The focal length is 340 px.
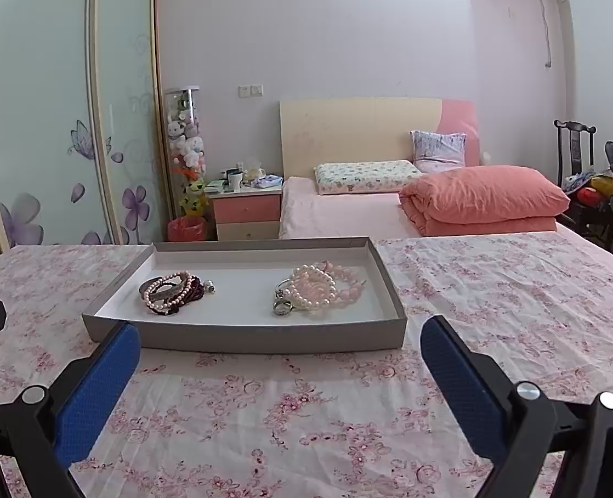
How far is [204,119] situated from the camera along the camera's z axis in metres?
2.23

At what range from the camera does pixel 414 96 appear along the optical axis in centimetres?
220.4

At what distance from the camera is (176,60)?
2.04m

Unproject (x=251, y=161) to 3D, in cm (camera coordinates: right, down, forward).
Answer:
(-38.7, -61.7, 231.5)

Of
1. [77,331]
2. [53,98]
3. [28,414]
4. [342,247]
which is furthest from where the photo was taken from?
[53,98]

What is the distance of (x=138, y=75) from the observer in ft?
5.90

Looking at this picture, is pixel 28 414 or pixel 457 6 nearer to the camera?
pixel 28 414

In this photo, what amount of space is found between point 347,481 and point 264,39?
2465 millimetres

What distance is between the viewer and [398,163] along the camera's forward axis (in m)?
2.16

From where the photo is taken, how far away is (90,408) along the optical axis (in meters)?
0.07

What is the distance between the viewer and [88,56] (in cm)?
123.2

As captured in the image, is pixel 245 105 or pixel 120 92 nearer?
pixel 120 92

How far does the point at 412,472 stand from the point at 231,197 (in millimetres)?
2048

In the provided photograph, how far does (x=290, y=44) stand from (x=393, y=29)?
77.0cm

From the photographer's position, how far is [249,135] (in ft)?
7.50

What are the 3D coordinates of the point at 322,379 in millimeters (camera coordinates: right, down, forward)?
(14, 111, 273)

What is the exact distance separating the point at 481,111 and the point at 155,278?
265.4 centimetres

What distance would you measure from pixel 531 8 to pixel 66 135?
11.537 ft

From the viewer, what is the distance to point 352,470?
18.7 cm

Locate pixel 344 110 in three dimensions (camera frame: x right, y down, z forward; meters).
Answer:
(0.273, -0.944, 2.181)

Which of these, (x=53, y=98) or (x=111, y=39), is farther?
(x=111, y=39)

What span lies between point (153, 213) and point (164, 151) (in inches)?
19.42

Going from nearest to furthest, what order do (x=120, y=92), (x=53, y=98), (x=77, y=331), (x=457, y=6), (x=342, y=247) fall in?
(x=77, y=331), (x=342, y=247), (x=53, y=98), (x=120, y=92), (x=457, y=6)
